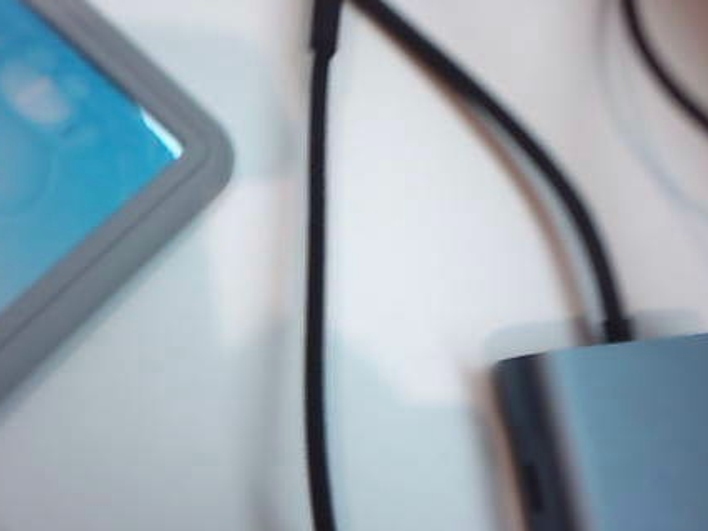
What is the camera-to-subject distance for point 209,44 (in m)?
0.15

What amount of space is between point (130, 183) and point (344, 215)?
1.59 inches

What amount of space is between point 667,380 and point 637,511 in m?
0.03

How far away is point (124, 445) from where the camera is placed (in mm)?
124

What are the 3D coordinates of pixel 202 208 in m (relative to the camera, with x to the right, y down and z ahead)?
(-0.028, -0.010, 0.138)

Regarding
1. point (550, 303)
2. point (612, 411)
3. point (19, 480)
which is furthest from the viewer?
point (550, 303)

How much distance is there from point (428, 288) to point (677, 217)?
0.07 m

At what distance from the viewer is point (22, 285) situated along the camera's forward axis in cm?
12.3

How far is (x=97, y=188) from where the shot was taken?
13.1 centimetres

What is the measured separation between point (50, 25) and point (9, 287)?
4.8 centimetres

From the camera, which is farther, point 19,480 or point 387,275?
point 387,275

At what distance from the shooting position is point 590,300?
0.16m

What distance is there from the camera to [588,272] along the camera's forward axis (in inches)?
6.49

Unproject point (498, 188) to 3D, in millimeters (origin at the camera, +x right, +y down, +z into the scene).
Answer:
(31, -16, 163)

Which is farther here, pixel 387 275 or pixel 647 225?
pixel 647 225

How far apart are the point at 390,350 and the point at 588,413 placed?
38 mm

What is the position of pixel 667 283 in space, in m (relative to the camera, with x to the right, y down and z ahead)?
(0.071, 0.004, 0.172)

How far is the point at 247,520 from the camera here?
127 millimetres

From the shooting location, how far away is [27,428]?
0.12 metres

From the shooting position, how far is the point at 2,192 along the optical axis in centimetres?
12.6

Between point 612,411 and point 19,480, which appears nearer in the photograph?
point 19,480

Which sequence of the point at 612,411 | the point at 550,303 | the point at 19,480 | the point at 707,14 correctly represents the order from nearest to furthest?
the point at 19,480
the point at 612,411
the point at 550,303
the point at 707,14

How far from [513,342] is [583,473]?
31 mm
